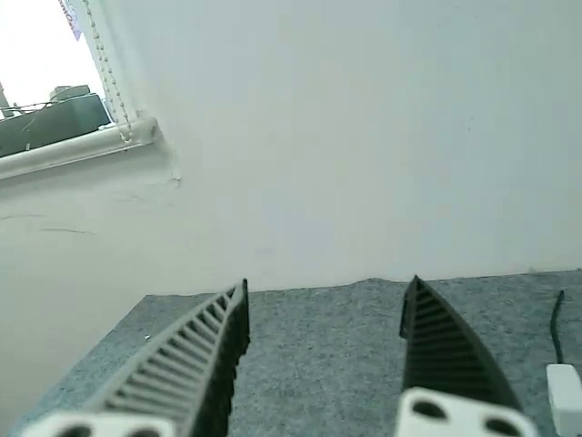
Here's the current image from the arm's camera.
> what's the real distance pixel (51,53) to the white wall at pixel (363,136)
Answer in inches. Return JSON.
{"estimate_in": 19.7}
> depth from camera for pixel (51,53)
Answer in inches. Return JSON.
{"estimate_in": 24.8}
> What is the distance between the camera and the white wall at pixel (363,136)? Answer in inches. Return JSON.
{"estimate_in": 18.7}
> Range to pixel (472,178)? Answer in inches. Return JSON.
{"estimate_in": 18.0}
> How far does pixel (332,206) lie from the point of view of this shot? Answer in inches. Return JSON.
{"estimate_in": 20.3}
